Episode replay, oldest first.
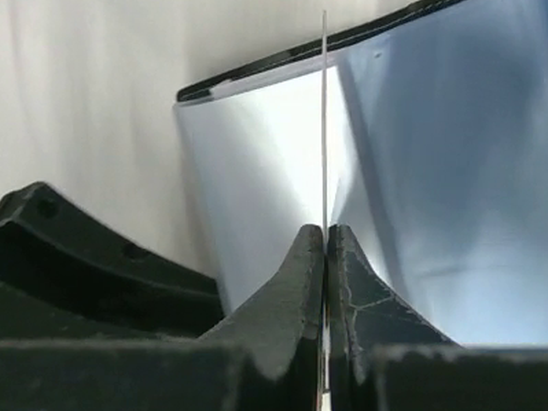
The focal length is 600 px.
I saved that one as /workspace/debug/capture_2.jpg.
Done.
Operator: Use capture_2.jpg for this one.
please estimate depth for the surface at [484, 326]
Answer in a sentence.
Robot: Along the camera's viewing axis, the surface at [484, 326] is 166 mm out.
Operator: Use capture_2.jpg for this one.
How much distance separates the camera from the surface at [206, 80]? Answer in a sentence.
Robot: The z-distance from the camera to the surface at [206, 80] is 232 mm.
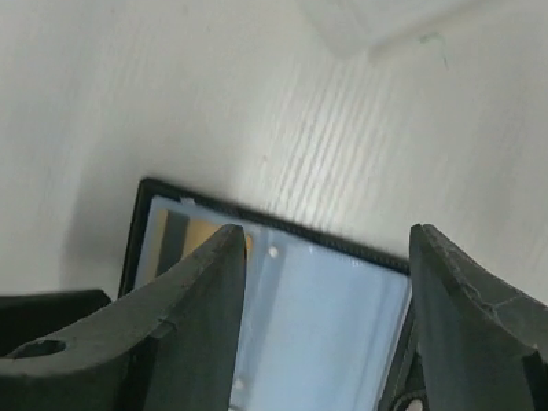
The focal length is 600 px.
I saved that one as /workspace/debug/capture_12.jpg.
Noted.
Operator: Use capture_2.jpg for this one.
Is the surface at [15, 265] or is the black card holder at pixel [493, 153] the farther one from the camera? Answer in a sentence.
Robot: Comparing how far the surface at [15, 265] and the black card holder at pixel [493, 153] are from the camera, the farther is the surface at [15, 265].
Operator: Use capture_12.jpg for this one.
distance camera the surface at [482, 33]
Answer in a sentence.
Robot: Measured from the camera, the surface at [482, 33] is 247 mm away.
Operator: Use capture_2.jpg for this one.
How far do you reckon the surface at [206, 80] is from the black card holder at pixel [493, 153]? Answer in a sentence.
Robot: The surface at [206, 80] and the black card holder at pixel [493, 153] are 121 mm apart.
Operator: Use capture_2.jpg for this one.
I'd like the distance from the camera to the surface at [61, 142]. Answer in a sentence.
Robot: The surface at [61, 142] is at a depth of 337 mm.
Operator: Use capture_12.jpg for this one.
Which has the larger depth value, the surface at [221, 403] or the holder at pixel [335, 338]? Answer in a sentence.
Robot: From the camera's viewpoint, the farther of the surface at [221, 403] and the holder at pixel [335, 338] is the holder at pixel [335, 338].
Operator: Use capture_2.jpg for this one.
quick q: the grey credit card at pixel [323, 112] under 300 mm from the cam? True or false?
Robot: True.
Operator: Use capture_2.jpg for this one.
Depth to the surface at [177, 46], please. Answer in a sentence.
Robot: From the lens, the surface at [177, 46] is about 247 mm away.
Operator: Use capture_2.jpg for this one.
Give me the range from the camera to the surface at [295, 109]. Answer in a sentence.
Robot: The z-distance from the camera to the surface at [295, 109] is 191 mm.
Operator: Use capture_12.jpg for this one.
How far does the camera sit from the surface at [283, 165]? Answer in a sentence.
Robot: The range from the camera to the surface at [283, 165] is 290 mm.
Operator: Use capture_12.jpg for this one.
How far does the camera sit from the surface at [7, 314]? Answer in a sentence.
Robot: The surface at [7, 314] sits 283 mm from the camera.
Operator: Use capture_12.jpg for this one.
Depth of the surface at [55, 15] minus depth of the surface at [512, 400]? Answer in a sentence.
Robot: With the surface at [512, 400] set to zero depth, the surface at [55, 15] sits at 264 mm.
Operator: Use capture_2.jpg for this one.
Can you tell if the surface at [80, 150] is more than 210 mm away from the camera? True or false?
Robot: True.
